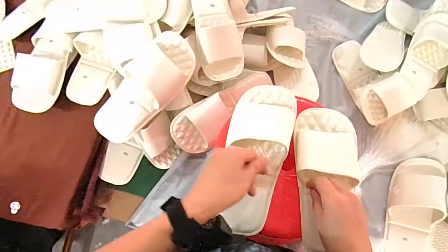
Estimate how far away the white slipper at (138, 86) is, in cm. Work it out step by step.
Edges: (187, 41), (101, 134)
Real size across the line of sight ≈ 26.8 cm
Apparent size = sqrt((187 - 101)^2 + (134 - 41)^2) = 127 px
Focal length ≈ 300 px
Distance = focal length * real size / apparent size = 300 * 26.8 / 127 = 63.3 cm
